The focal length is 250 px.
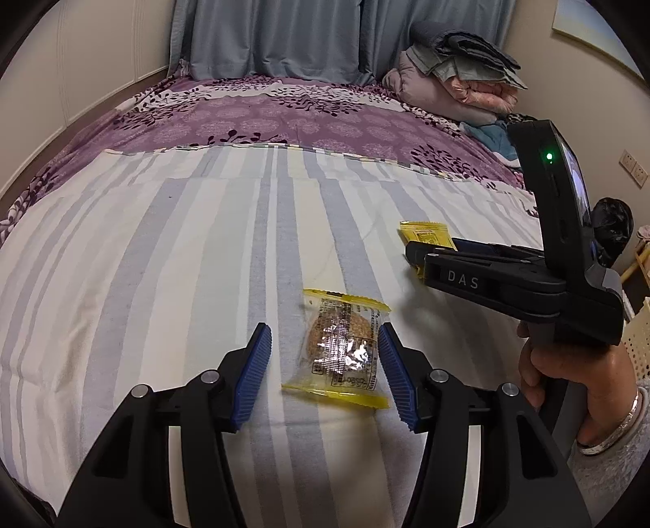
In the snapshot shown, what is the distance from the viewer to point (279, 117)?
58.5 centimetres

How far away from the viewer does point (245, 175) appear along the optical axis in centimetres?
36.6

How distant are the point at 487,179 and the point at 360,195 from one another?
2.012 ft

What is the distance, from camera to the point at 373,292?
18.2 centimetres

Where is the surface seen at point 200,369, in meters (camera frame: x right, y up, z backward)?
(-0.071, -0.061, -0.126)

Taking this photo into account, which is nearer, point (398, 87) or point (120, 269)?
point (120, 269)

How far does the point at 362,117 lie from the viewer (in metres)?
0.703

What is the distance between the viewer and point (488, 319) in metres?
0.177

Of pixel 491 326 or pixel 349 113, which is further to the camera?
pixel 349 113

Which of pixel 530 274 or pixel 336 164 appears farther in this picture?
pixel 336 164

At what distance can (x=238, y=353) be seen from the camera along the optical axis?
0.294 feet

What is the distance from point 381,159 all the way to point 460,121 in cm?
88.5

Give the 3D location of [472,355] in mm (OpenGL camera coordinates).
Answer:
(112, -67, -153)

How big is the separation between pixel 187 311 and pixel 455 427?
0.160 meters

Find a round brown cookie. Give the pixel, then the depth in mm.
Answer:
[339,351], 123 mm

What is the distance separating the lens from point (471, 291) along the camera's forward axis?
4.41 inches

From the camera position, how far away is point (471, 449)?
0.354 ft
